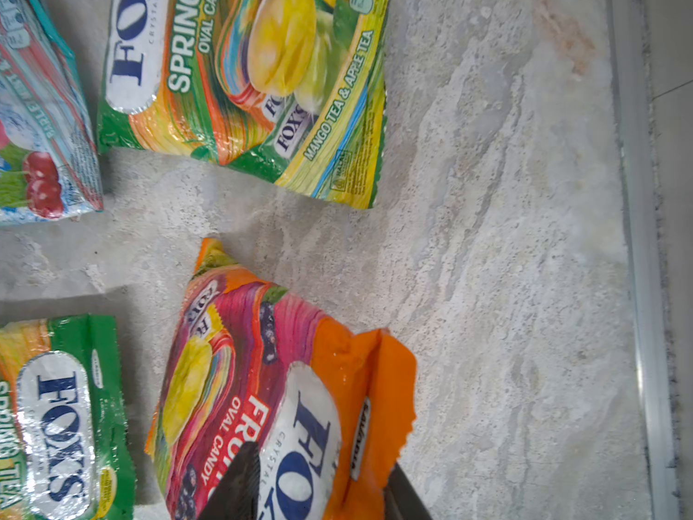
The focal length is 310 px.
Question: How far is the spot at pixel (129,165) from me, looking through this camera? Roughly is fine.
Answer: 18 centimeters

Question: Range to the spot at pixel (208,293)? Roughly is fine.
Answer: 15 centimeters

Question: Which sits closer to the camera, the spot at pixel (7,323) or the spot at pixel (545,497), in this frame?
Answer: the spot at pixel (7,323)

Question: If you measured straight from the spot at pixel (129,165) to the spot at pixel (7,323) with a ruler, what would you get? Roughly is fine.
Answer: 13 centimeters

